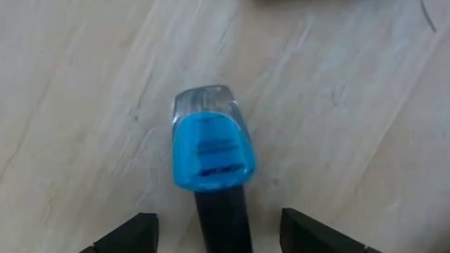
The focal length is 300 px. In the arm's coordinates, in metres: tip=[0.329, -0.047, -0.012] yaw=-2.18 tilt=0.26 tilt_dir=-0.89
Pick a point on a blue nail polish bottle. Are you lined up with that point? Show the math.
Blue nail polish bottle: at (212, 163)
Going straight down, the gripper lands at: (216, 218)
Gap right in the picture ≈ -0.005 m
Gap up in the picture ≈ 0.022 m
Picture right, in the arm's axes = (cos(yaw), sin(yaw)) = (cos(-2.18), sin(-2.18)) = (-0.572, -0.820)
Picture up, in the arm's axes = (-sin(yaw), cos(yaw)) = (0.820, -0.572)
Move = gap right × picture right + gap up × picture up = -0.005 × (-0.572, -0.820) + 0.022 × (0.820, -0.572) = (0.021, -0.008) m
Target = tip + move = (0.329, -0.047) + (0.021, -0.008) = (0.350, -0.055) m
Distance to move = √(0.021² + (-0.008)²) = 0.022 m
Lined up (within 0.02 m)? 0.022 ≥ 0.02, so no
